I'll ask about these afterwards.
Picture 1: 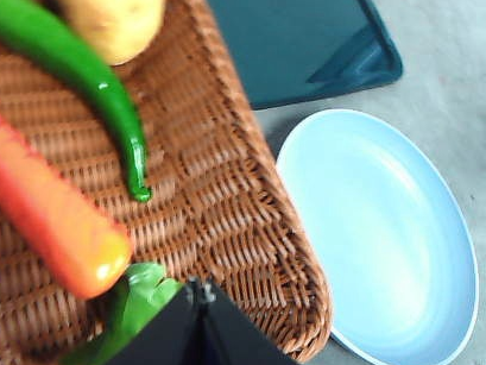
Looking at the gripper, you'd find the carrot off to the left in this shot.
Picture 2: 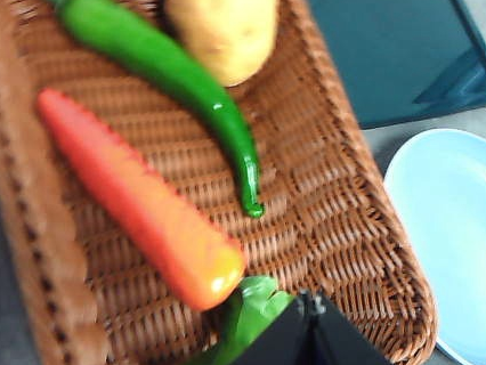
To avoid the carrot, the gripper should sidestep right.
